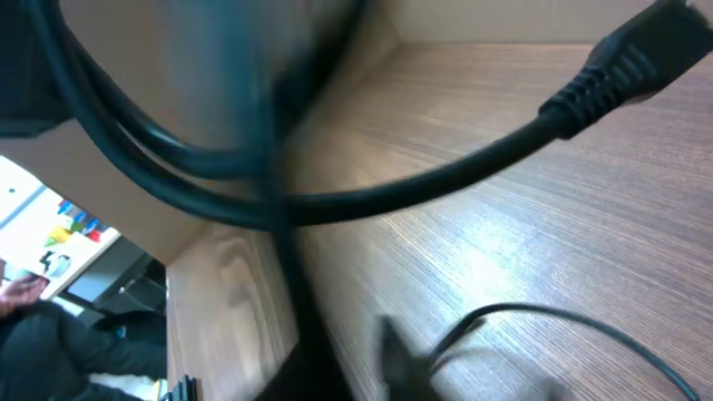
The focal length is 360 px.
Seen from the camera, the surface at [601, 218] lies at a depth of 336 millimeters.
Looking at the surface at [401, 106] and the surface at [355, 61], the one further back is the surface at [355, 61].
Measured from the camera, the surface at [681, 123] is 350 millimeters away.
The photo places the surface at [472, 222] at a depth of 418 millimeters.
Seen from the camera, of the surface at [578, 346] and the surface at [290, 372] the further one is the surface at [578, 346].
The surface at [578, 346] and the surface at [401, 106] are 511 millimeters apart.
